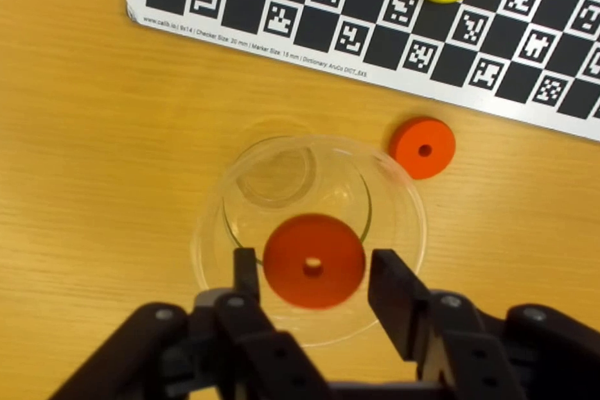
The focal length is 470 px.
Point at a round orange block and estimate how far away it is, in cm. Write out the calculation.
Position in the image: (299, 291)
Endpoints: (314, 213), (314, 309)
Size in the image = 309 - 213 = 96 px
Real size ≈ 3.6 cm
Distance = focal length · real size / size in the image = 470 · 3.6 / 96 = 17.6 cm
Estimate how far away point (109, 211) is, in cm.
29.6
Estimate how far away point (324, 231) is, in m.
0.168
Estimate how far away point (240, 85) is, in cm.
26.8
